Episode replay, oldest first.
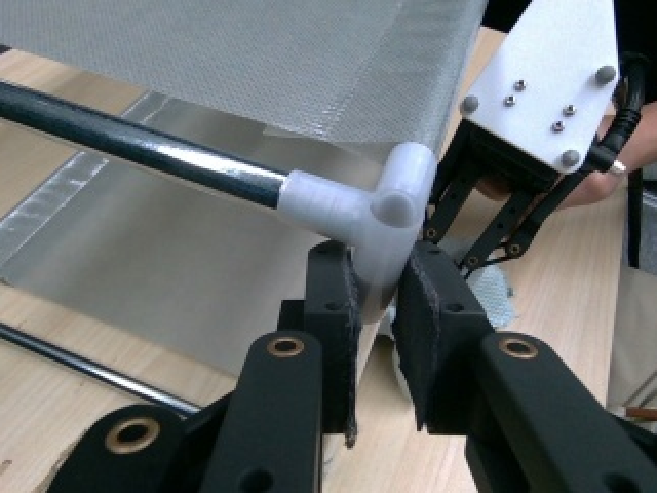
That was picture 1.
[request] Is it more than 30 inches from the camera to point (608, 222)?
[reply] no
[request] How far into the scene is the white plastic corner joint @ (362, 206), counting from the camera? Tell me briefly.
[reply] Estimated at 3.7 inches.
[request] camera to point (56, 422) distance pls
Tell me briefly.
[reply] Estimated at 9.7 inches.
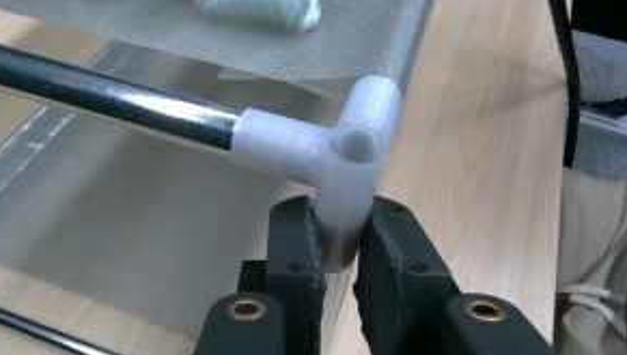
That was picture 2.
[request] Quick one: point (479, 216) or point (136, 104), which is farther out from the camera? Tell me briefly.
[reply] Point (479, 216) is farther.
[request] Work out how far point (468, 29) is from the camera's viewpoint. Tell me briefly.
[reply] 19.6 inches, roughly.
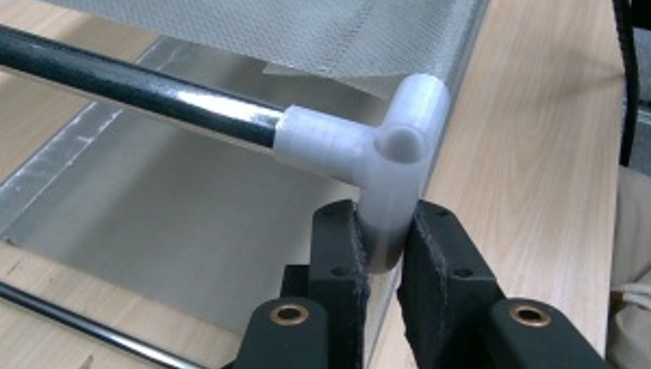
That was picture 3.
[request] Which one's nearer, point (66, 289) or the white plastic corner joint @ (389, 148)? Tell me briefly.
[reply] The white plastic corner joint @ (389, 148).
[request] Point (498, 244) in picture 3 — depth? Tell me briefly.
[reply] The depth is 12.3 inches.
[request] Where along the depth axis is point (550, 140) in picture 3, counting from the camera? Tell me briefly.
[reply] It's 14.8 inches away.
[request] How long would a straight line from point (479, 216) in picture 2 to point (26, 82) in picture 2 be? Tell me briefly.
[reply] Around 12.0 inches, point to point.
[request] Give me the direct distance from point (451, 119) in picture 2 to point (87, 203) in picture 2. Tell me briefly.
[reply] They're about 11.6 inches apart.
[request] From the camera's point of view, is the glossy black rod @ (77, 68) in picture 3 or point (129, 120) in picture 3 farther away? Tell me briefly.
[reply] That would be point (129, 120) in picture 3.
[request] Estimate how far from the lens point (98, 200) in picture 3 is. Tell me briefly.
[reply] I'd estimate 13.0 inches.
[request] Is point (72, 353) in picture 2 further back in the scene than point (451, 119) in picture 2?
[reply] no
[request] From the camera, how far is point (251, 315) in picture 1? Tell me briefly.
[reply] Its depth is about 11.7 inches.
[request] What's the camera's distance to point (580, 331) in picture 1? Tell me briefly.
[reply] Point (580, 331) in picture 1 sits about 12.1 inches away.
